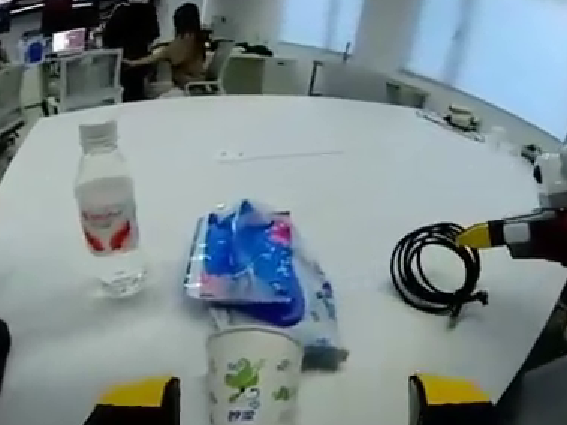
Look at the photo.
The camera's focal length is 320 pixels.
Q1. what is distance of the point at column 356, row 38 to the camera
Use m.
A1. approximately 3.11m

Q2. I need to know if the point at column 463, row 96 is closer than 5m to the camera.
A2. yep

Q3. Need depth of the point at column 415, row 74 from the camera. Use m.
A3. approximately 2.64m

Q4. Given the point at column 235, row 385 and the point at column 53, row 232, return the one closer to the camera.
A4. the point at column 235, row 385

